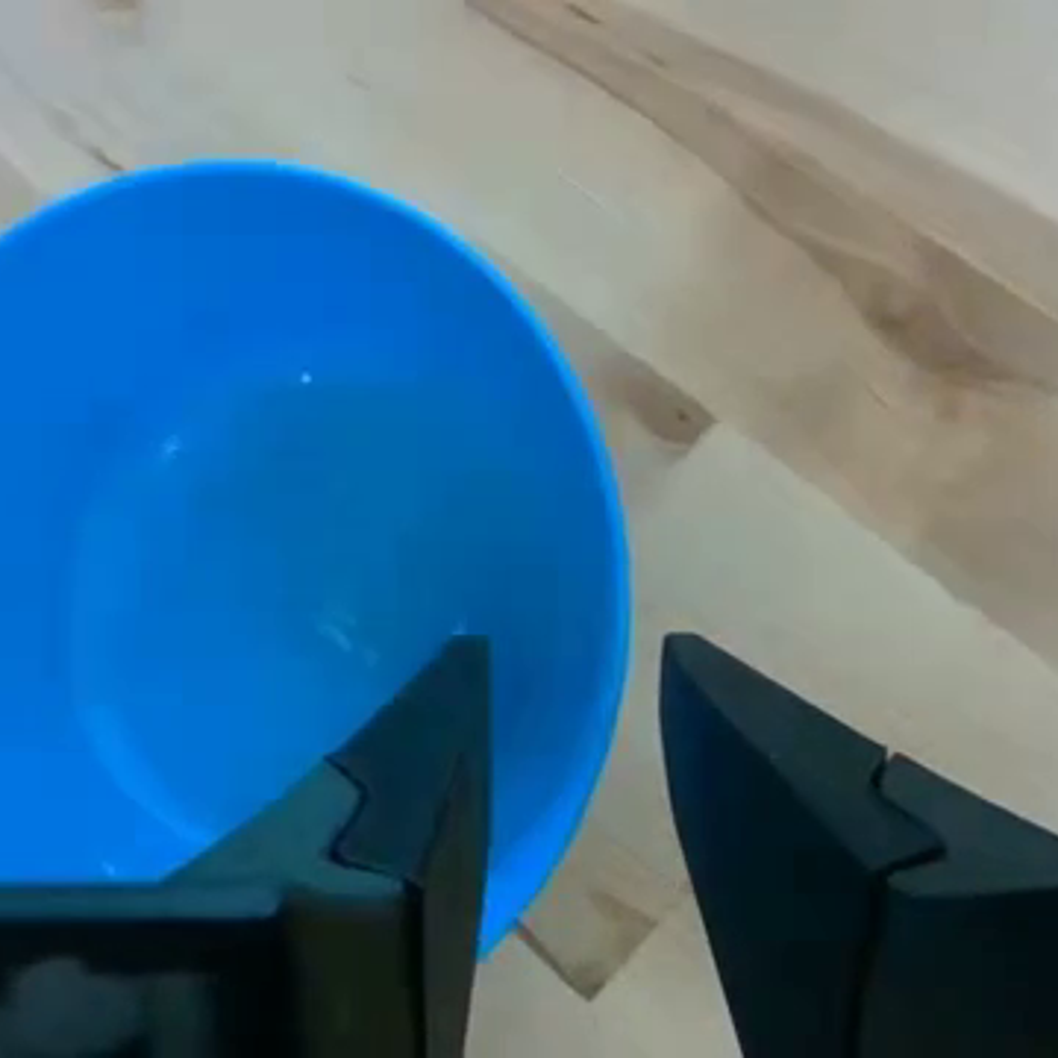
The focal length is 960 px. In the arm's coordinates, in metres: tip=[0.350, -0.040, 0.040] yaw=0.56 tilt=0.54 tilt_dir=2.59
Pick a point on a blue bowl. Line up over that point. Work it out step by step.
Blue bowl: pixel (221, 468)
Going straight down, the gripper lands at: (602, 687)
Offset right in the image ≈ -0.076 m
Offset up in the image ≈ 0.036 m
Image right, in the arm's axes = (cos(yaw), sin(yaw)) = (cos(0.56), sin(0.56)) = (0.847, 0.531)
Image up, in the arm's axes = (-sin(yaw), cos(yaw)) = (-0.531, 0.847)
Move = offset right · image right + offset up · image up = -0.076 · (0.847, 0.531) + 0.036 · (-0.531, 0.847) = (-0.083, -0.010) m
Target = tip + move = (0.350, -0.040) + (-0.083, -0.010) = (0.267, -0.050) m
Length of the move = √((-0.083)² + (-0.010)²) = 0.084 m
Lined up before moving (within 0.02 m)? 0.084 ≥ 0.02, so no
